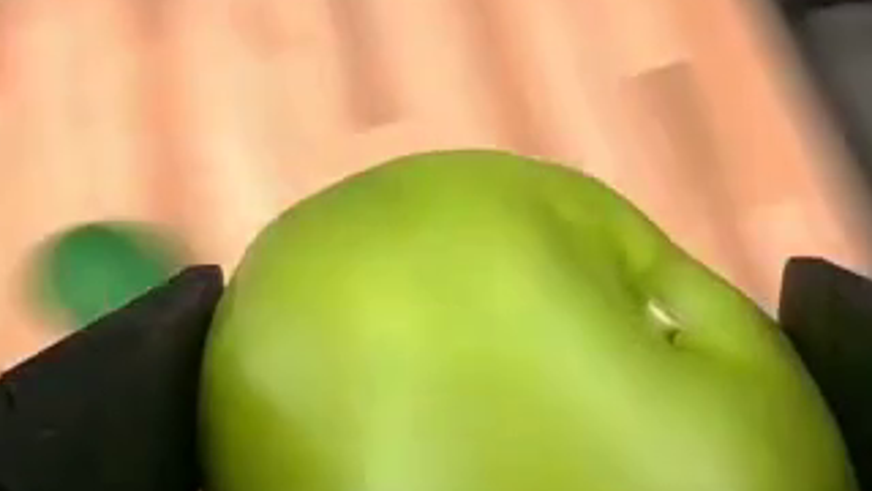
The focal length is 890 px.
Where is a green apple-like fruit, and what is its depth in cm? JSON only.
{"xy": [527, 448], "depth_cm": 7.6}
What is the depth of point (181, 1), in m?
0.62
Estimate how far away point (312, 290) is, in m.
0.09
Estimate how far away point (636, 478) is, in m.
0.07
